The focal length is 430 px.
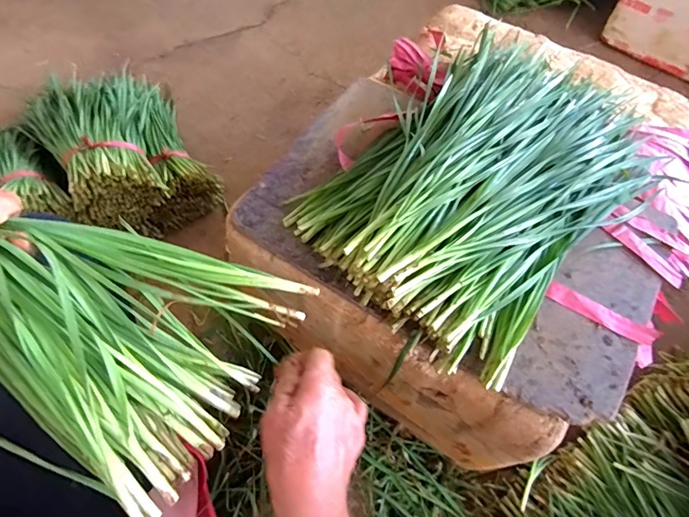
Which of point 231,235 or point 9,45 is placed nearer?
point 231,235

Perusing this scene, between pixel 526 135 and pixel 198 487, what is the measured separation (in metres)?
0.60

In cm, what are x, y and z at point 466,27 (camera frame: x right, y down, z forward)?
(19.5, -36.9, 68.4)

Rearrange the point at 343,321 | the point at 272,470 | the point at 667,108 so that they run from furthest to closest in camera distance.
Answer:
the point at 667,108 → the point at 343,321 → the point at 272,470

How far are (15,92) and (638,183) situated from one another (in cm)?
132.2

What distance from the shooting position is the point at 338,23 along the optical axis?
3.783 ft

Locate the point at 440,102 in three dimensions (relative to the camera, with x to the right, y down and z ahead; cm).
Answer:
(10.7, -17.5, 48.2)

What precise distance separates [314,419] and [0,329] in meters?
0.20

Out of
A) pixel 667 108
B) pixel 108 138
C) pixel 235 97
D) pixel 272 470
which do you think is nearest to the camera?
pixel 272 470

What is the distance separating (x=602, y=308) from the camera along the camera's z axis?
1.421 feet

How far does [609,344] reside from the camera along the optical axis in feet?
1.38

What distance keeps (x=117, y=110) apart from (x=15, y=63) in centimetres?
52.3

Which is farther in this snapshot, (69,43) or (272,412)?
(69,43)

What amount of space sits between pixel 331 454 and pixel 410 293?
14.7 cm

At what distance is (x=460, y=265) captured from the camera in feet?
1.28

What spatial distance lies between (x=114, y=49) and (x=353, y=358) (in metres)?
1.07

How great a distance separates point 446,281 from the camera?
0.39m

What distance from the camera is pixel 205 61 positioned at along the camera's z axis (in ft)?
3.56

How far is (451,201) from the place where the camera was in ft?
1.34

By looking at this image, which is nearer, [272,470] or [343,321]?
[272,470]

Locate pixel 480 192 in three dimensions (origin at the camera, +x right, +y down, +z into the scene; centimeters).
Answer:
(13.3, -6.4, 42.0)

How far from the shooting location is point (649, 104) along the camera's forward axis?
1.982ft

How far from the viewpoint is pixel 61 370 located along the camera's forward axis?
0.26m
